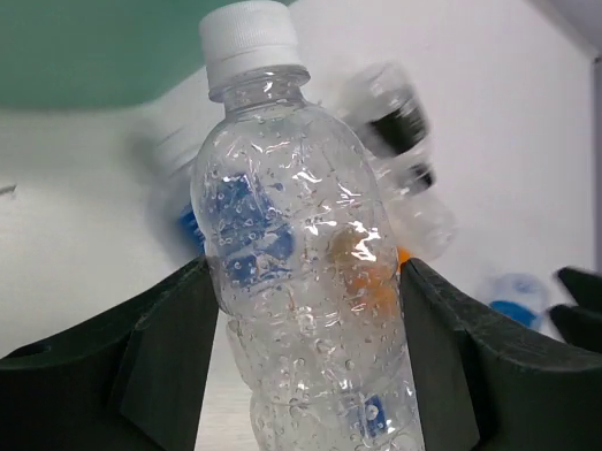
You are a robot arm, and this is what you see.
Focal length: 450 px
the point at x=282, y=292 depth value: 13.1 cm
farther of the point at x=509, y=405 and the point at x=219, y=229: the point at x=219, y=229
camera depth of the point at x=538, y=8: 70.3 cm
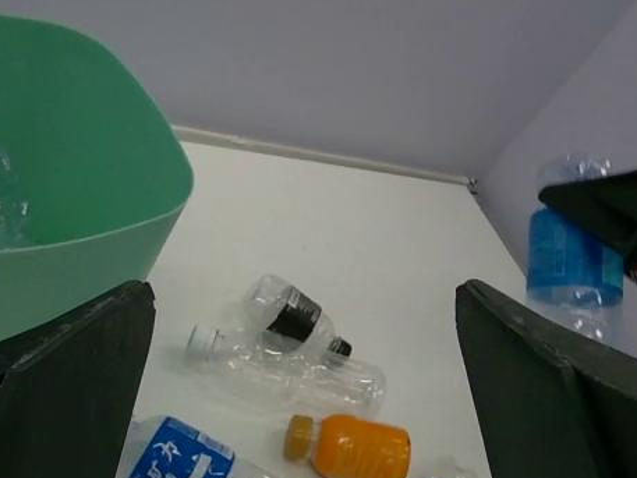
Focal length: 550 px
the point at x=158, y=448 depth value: 42.9 cm
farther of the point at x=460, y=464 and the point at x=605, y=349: the point at x=460, y=464
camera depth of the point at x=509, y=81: 95.1 cm
